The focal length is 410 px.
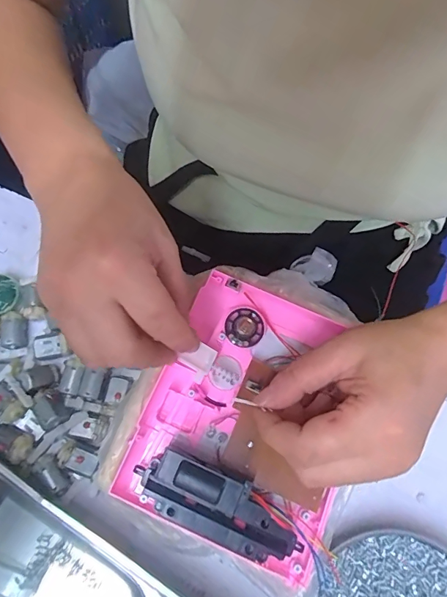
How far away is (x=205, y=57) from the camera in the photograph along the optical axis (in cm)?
21.6

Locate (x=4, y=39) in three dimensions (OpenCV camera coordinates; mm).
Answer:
(-150, -178, 274)

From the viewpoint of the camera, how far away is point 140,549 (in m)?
0.284

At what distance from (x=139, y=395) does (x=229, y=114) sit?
188mm

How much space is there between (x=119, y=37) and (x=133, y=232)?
2.485 feet

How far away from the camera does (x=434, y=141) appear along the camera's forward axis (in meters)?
0.221

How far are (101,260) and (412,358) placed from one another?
172 mm

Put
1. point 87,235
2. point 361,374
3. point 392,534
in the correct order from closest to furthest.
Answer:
point 87,235 → point 361,374 → point 392,534

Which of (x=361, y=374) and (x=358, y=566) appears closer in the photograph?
(x=361, y=374)

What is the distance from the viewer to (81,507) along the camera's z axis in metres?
0.285

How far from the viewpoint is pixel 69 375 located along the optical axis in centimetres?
30.1

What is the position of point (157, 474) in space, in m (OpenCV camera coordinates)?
(-0.038, 0.101, 0.240)

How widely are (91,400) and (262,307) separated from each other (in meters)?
0.142

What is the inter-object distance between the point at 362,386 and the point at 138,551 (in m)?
0.192

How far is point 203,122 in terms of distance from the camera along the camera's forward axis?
0.257 meters

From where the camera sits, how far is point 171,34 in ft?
0.741

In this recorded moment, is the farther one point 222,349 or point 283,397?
point 222,349

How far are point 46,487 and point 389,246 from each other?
353 mm

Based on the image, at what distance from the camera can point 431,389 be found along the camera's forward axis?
229 millimetres

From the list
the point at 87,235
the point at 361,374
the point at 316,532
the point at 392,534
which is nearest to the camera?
the point at 87,235

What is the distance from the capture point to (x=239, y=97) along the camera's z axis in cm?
22.9

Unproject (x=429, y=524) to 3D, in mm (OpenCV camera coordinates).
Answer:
(150, 165, 309)
